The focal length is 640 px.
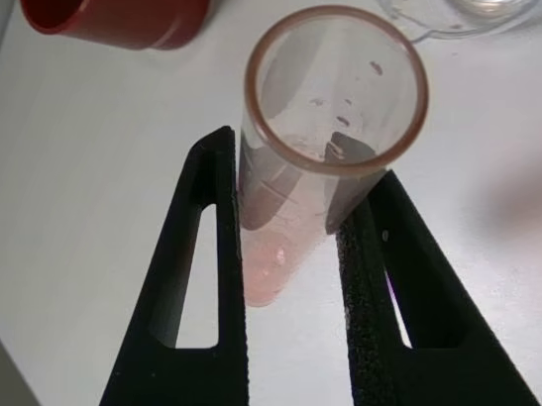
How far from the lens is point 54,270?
19.67 inches

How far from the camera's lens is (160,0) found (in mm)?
358

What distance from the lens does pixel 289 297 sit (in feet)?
1.168

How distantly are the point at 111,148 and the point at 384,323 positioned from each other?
392 millimetres

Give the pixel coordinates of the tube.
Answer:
[330, 86]

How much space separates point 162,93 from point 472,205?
8.61 inches

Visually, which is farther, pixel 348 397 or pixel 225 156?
pixel 348 397

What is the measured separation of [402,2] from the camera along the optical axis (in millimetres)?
310

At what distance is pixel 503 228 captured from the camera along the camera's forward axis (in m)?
0.283

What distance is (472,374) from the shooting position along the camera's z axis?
0.259ft

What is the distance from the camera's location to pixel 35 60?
515 millimetres

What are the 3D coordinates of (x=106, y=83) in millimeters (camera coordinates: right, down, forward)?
(-120, -87, 456)

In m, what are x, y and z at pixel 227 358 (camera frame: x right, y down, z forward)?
(-0.006, 0.020, 0.081)

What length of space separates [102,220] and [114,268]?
0.121 feet

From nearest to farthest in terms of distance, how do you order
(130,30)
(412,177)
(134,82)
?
(412,177)
(130,30)
(134,82)

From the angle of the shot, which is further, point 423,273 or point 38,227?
point 38,227

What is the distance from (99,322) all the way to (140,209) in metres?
0.095

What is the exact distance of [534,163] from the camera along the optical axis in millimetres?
275
